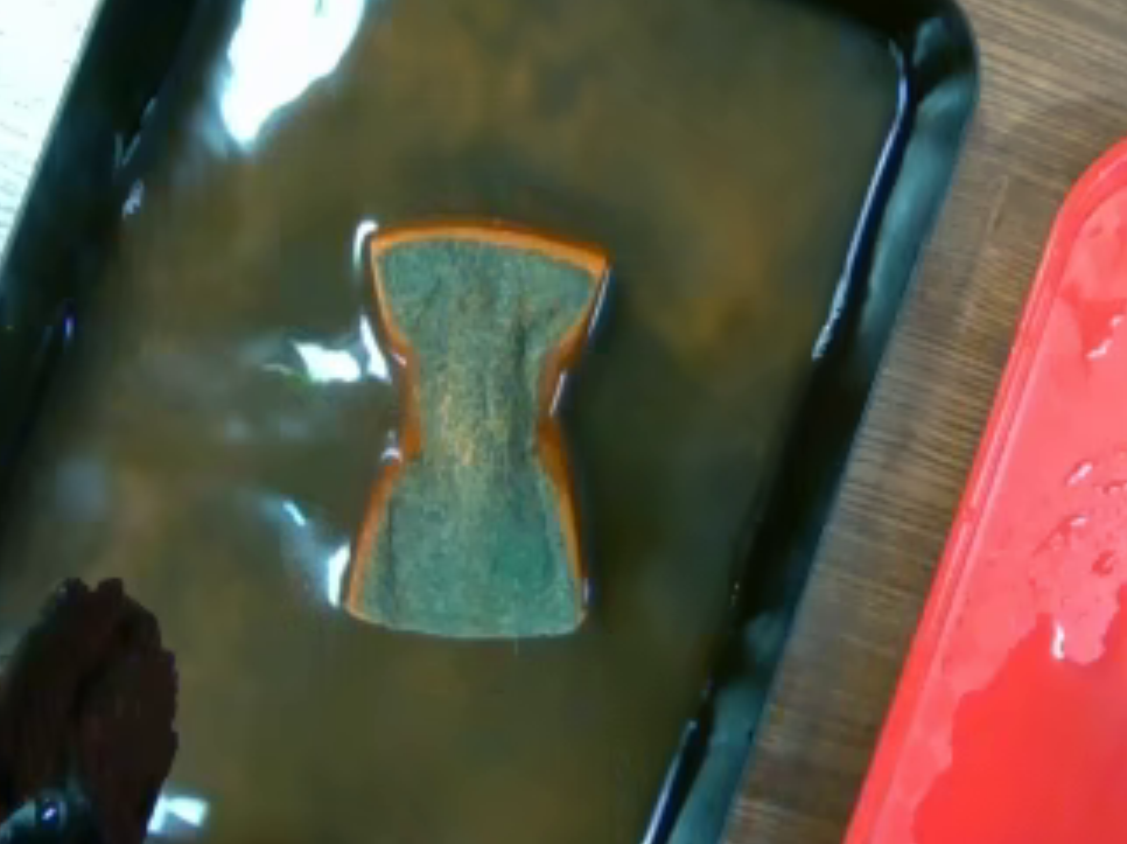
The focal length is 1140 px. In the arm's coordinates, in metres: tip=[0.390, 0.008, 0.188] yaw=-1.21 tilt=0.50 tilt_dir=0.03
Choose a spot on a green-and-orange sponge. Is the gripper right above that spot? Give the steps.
Green-and-orange sponge: at (477, 432)
Spot straight below the gripper: (585, 403)
Error right in the picture: about -0.026 m
Error up in the picture: about -0.003 m
Picture right, in the arm's axes = (cos(yaw), sin(yaw)) = (cos(-1.21), sin(-1.21)) = (0.353, -0.936)
Picture up, in the arm's axes = (-sin(yaw), cos(yaw)) = (0.936, 0.353)
Move = error right * picture right + error up * picture up = -0.026 * (0.353, -0.936) + (-0.003) * (0.936, 0.353) = (-0.012, 0.023) m
Goal = tip + move = (0.390, 0.008) + (-0.012, 0.023) = (0.378, 0.031) m
Length of the move = sqrt((-0.012)^2 + 0.023^2) = 0.026 m
Lined up (within 0.02 m)? 0.026 >= 0.02, so no
